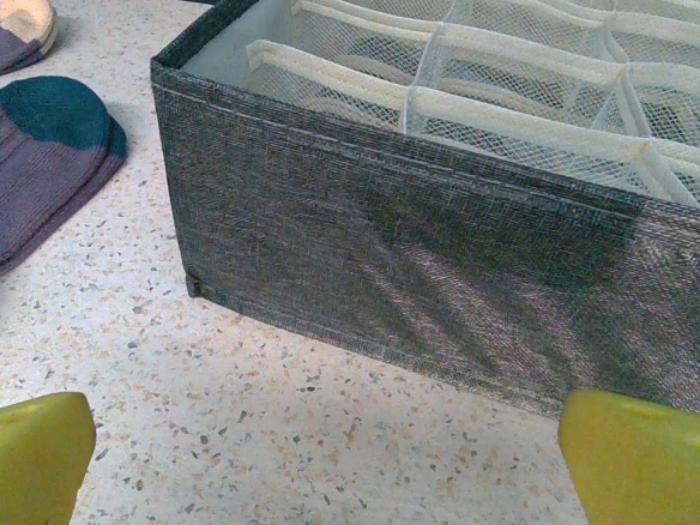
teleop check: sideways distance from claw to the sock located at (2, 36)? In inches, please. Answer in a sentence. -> For the fingers to line up with the sock located at (2, 36), the hand should shift 9.1 inches to the left.
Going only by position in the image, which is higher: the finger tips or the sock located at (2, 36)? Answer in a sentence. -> In the image, the sock located at (2, 36) appears higher than the finger tips.
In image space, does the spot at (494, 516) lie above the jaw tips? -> No.
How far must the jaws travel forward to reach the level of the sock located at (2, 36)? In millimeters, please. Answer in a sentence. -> The fingertips would come level with the sock located at (2, 36) after a forward move of 300 millimeters.
